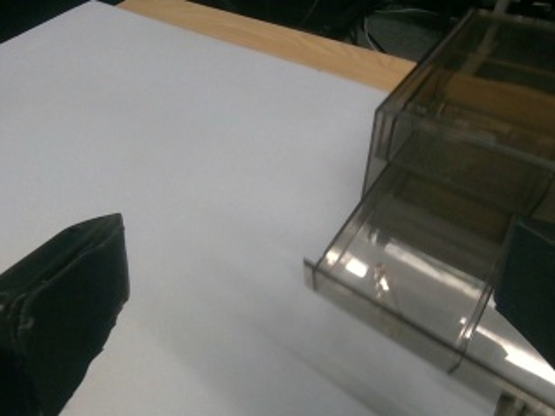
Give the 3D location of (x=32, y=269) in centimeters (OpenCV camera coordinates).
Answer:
(-4.1, 1.0, 6.2)

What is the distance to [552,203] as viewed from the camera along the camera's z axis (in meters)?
0.166

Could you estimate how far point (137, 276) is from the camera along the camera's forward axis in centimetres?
25.3

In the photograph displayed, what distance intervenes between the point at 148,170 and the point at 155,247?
8.0 cm

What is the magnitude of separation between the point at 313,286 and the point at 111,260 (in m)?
0.137

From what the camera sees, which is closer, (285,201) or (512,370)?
(512,370)

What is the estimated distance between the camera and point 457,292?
0.762 feet

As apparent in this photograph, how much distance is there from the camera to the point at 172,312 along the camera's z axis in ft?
0.774

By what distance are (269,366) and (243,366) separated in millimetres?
15

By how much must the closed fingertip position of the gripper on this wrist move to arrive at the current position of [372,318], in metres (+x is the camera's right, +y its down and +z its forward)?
(0.038, 0.046, 0.069)

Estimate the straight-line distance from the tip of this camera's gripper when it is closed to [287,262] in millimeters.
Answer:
144

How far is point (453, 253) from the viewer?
245 millimetres

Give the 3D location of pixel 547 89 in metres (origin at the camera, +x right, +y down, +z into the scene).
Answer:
(0.169, -0.075, 0.238)

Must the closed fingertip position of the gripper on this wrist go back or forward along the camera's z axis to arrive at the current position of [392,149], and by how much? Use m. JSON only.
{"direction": "forward", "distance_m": 0.087}

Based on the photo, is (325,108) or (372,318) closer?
(372,318)

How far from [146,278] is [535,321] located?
225mm

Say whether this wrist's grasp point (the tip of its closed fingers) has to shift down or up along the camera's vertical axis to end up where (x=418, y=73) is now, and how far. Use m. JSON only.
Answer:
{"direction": "up", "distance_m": 0.080}

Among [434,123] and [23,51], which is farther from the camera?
[23,51]

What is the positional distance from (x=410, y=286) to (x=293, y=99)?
212 mm

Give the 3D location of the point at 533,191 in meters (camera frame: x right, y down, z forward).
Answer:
(0.114, -0.007, 0.168)

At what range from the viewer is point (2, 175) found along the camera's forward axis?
326 mm

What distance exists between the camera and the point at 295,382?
8.11 inches

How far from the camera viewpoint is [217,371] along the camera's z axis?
0.212 metres

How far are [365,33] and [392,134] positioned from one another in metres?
1.563

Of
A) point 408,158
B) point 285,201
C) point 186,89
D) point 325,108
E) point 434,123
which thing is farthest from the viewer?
point 186,89

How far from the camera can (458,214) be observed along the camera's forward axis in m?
0.199

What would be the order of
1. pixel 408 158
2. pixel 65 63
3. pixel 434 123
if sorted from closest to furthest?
1. pixel 434 123
2. pixel 408 158
3. pixel 65 63
